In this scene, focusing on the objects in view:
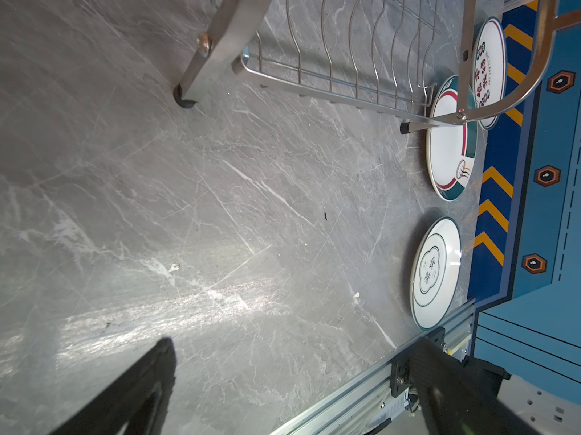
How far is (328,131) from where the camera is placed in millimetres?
276

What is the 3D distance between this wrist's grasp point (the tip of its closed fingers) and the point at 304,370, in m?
0.243

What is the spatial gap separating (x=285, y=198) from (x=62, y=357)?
7.81 inches

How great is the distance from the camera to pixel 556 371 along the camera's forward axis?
0.555 m

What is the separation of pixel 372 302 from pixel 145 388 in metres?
0.349

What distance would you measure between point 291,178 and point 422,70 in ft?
0.989

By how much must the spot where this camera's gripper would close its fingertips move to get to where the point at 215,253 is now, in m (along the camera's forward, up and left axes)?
(0.122, 0.020, 0.067)

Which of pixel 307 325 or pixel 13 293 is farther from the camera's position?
pixel 307 325

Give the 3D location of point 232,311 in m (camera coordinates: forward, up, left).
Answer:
(0.234, -0.083, 0.054)

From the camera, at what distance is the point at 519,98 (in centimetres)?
25.2

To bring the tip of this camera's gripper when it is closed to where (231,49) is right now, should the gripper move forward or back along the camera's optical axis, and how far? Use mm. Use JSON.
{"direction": "forward", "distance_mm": 19}

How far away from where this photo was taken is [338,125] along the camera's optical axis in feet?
0.934

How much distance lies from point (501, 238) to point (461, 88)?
51.5cm

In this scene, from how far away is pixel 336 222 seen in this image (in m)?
0.302

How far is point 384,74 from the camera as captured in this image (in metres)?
0.322

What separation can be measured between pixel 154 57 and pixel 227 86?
0.054 m

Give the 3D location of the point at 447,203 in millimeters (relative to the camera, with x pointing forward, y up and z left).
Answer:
(497, 28, -326)

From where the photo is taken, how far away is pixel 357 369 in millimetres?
371

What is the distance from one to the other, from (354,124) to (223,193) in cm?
18.6

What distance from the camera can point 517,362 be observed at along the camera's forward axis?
1.997 ft

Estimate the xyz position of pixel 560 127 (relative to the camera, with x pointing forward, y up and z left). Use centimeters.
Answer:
(53.5, 19.0, -60.9)

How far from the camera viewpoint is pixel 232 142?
0.212m

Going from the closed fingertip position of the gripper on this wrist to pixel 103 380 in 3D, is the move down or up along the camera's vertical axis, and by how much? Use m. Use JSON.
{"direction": "down", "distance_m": 0.060}

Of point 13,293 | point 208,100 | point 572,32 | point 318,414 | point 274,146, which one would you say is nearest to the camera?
point 13,293

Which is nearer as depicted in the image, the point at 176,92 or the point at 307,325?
the point at 176,92

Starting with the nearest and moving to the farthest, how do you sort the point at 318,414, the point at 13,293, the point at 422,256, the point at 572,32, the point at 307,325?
1. the point at 13,293
2. the point at 307,325
3. the point at 318,414
4. the point at 422,256
5. the point at 572,32

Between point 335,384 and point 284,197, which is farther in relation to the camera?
point 335,384
